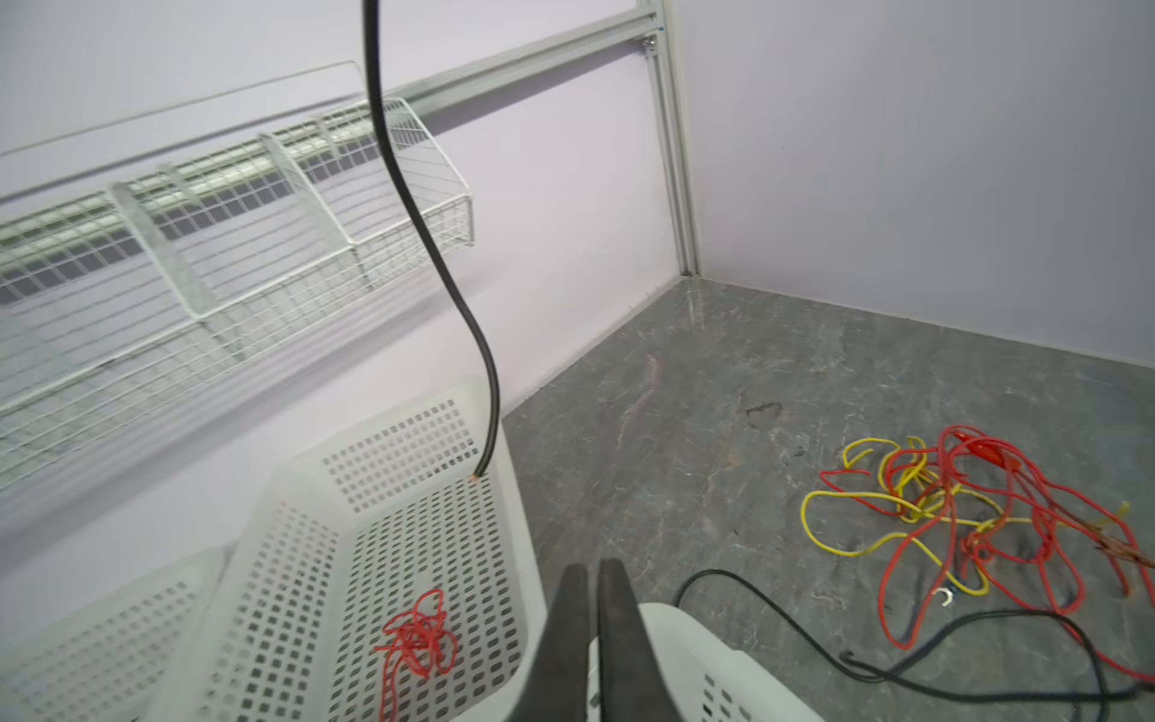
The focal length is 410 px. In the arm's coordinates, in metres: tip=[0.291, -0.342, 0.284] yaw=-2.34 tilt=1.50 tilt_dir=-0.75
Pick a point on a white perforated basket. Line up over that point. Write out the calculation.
White perforated basket: at (723, 688)
Going straight down, the gripper lands at: (581, 590)
Error right in the picture ≈ 0.028 m
Error up in the picture ≈ 0.042 m (measured in the arm's xy plane; from this camera angle, the point appears below the landing spot)
Picture right, in the arm's axes = (cos(yaw), sin(yaw)) = (cos(-2.34), sin(-2.34)) = (-0.696, -0.718)
Picture up, in the arm's axes = (-sin(yaw), cos(yaw)) = (0.718, -0.696)
Move = error right · picture right + error up · picture up = 0.028 · (-0.696, -0.718) + 0.042 · (0.718, -0.696) = (0.011, -0.049) m
New position = tip + move = (0.291, -0.342) + (0.011, -0.049) = (0.302, -0.391) m
Distance to move = √(0.011² + (-0.049)²) = 0.050 m
Lined up before the move (within 0.02 m)? 0.050 ≥ 0.02, so no
